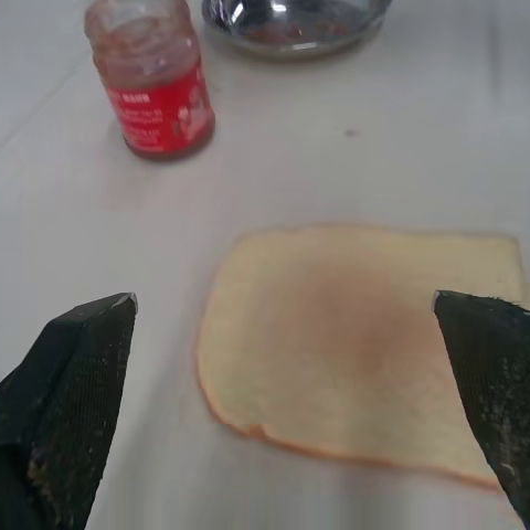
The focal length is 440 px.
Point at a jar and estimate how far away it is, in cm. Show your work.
Position in the image: (145, 44)
Edges: (105, 88), (200, 60)
Apparent span = sqrt((200 - 105)^2 + (88 - 60)^2) = 99 px
Real span: about 5.3 cm
Depth = focal length * real span / apparent span = 440 * 5.3 / 99 = 23.6 cm
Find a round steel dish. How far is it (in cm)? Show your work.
Position in the image: (269, 28)
Edges: (212, 29), (378, 29)
Apparent span = 378 - 212 = 166 px
Real span: about 12.7 cm
Depth = focal length * real span / apparent span = 440 * 12.7 / 166 = 33.7 cm
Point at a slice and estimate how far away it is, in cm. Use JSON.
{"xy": [321, 352], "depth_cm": 17.8}
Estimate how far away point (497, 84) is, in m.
0.279
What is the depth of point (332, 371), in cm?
17.3
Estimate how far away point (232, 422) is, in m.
0.168
